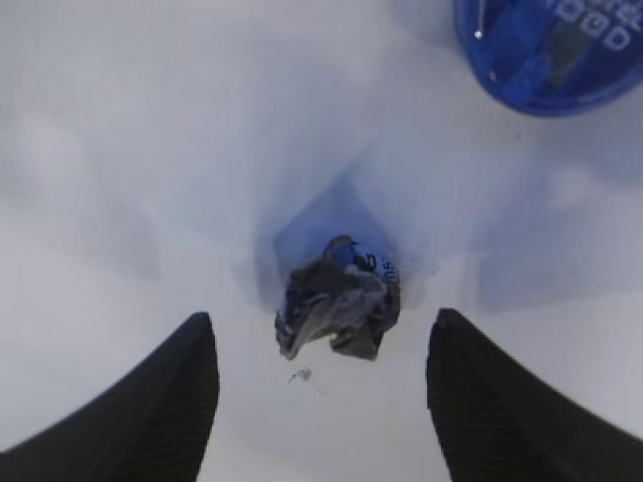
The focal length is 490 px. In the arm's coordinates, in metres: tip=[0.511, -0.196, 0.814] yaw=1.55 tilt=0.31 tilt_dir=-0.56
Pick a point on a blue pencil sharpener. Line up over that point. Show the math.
Blue pencil sharpener: pixel (548, 51)
Going straight down, the gripper lands at: (318, 324)
Error right in the picture ≈ 0.036 m
Error up in the picture ≈ 0.068 m
Picture right, in the arm's axes = (cos(yaw), sin(yaw)) = (cos(1.55), sin(1.55)) = (0.021, 1.000)
Picture up, in the arm's axes = (-sin(yaw), cos(yaw)) = (-1.000, 0.021)
Move = error right × picture right + error up × picture up = 0.036 × (0.021, 1.000) + 0.068 × (-1.000, 0.021) = (-0.067, 0.037) m
Target = tip + move = (0.511, -0.196) + (-0.067, 0.037) = (0.444, -0.159) m
Distance to move = √((-0.067)² + 0.037²) = 0.077 m
Already lined up (within 0.02 m)? 0.077 ≥ 0.02, so no
